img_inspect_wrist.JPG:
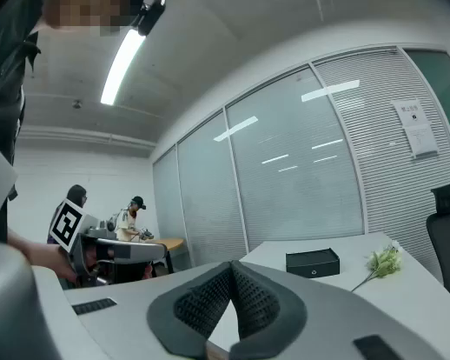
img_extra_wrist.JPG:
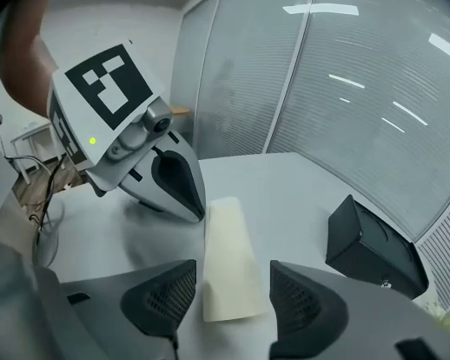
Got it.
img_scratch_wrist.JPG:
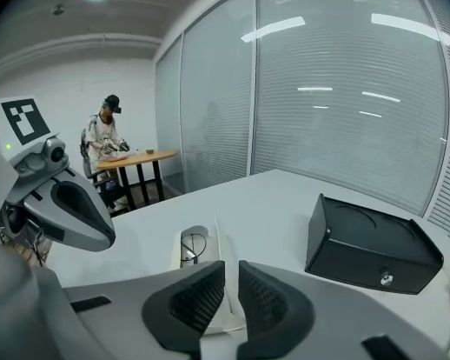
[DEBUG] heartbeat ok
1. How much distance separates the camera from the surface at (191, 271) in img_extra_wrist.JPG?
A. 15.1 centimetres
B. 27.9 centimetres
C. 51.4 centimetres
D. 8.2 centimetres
D.
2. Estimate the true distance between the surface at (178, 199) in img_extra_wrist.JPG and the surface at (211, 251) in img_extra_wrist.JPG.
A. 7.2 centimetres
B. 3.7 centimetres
A.
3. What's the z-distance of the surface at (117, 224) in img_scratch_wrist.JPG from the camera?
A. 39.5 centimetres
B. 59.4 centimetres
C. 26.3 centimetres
C.
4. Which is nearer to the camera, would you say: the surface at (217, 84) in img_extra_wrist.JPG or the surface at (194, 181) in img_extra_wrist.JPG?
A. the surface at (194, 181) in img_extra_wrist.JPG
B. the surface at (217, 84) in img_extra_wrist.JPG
A.
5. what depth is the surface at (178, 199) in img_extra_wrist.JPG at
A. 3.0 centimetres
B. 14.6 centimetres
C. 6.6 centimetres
B.
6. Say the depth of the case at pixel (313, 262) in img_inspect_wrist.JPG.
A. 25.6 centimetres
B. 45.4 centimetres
B.
